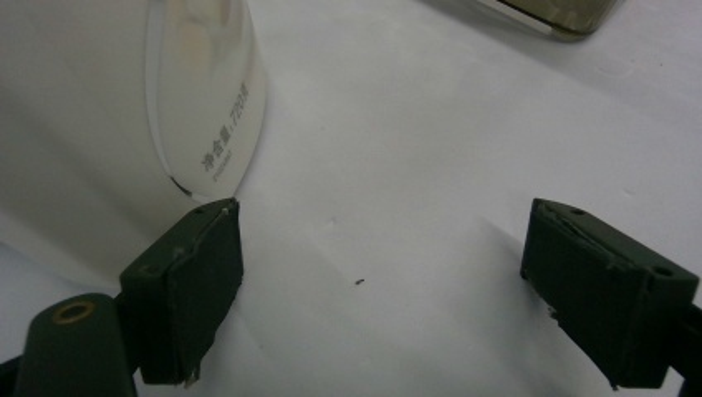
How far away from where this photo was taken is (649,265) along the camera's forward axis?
2.33 inches

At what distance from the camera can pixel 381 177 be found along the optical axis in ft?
0.385

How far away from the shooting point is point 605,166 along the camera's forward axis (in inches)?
4.70

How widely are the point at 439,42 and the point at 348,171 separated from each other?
7.4 cm

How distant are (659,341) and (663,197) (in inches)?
3.00

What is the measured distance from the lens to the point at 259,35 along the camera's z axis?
151mm

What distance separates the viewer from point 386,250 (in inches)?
4.16

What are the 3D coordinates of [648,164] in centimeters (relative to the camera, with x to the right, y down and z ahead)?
(10.0, -1.1, 11.9)

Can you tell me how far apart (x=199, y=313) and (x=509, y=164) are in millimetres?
102

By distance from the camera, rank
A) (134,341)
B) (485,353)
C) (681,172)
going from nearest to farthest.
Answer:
(134,341) → (485,353) → (681,172)

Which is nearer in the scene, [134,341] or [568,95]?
[134,341]

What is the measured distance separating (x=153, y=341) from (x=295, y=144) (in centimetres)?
7.8

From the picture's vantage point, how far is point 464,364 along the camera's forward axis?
9.1cm

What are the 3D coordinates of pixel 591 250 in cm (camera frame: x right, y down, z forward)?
(4.5, 1.0, 6.7)

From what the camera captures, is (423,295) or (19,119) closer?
(19,119)

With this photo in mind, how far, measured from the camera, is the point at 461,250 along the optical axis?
0.105 m

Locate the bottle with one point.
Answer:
(116,124)

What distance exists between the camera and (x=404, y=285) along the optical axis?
101 mm
